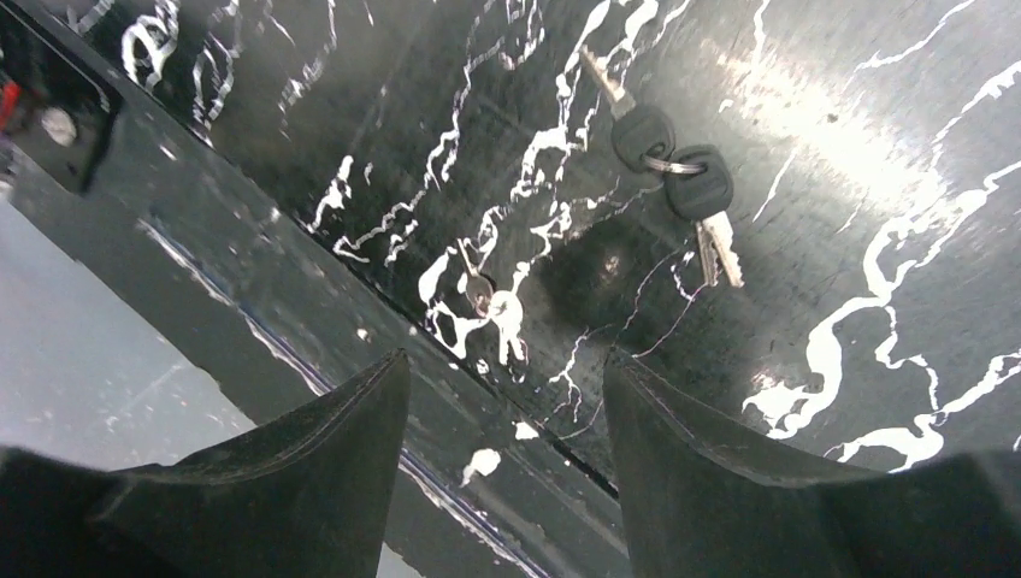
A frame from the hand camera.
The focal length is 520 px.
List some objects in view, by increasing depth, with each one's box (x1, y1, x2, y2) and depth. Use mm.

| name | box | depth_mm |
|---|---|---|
| black car key | [663, 144, 743, 288] | 191 |
| small silver key | [697, 212, 744, 288] | 198 |
| black car key | [580, 46, 675, 173] | 199 |
| small silver key | [579, 45, 637, 119] | 203 |
| small silver key | [695, 222, 718, 287] | 205 |
| small silver key | [458, 238, 495, 318] | 241 |

